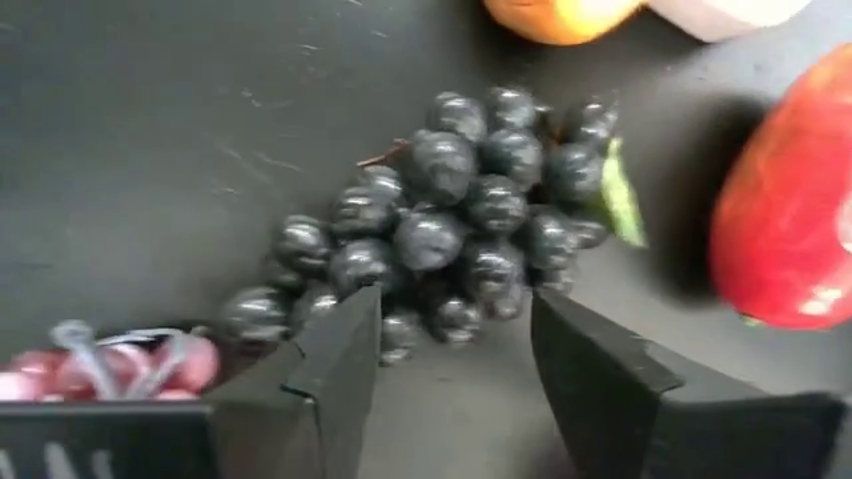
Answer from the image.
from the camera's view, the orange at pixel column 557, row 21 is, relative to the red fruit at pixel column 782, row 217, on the left.
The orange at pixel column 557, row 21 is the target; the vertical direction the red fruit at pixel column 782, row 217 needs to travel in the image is up.
